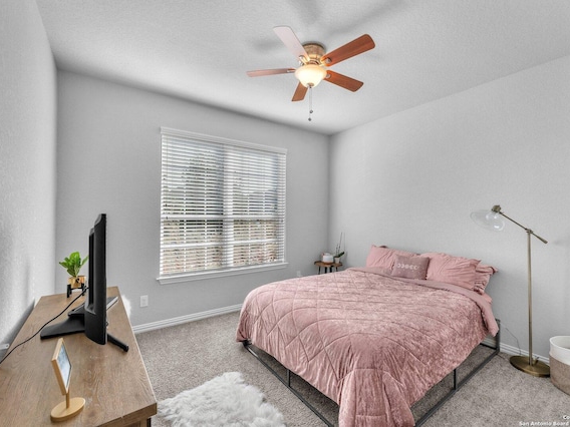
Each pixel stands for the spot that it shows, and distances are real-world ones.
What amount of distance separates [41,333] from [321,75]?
228cm

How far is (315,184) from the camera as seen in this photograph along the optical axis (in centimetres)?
464

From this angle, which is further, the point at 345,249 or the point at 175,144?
the point at 345,249

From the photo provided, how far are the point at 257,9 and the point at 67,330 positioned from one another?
2.19 meters

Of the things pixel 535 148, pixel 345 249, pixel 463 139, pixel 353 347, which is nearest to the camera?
pixel 353 347

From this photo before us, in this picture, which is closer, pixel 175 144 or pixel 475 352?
pixel 475 352

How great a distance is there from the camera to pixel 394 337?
1.68 metres

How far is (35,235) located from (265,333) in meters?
1.77

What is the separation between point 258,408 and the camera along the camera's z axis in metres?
1.83

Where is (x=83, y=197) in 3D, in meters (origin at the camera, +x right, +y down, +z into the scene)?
(-2.01, -0.16, 2.76)

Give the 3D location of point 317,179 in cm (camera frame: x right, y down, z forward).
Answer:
(55, -57, 467)

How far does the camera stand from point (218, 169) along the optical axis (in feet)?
11.9

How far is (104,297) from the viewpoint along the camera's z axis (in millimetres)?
1107

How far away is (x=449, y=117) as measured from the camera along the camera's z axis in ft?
10.6

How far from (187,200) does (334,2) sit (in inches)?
98.1

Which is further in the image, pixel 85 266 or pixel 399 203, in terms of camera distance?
pixel 399 203

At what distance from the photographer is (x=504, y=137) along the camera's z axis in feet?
9.24

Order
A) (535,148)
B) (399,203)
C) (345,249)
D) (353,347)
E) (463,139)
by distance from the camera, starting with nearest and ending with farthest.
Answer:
(353,347) < (535,148) < (463,139) < (399,203) < (345,249)

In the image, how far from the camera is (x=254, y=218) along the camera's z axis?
3.96 m

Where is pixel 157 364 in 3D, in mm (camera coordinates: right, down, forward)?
(-1119, 1320, 2424)

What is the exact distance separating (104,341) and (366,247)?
11.8 feet

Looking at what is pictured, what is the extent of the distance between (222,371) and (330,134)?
12.7 feet

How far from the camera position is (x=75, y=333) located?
128cm
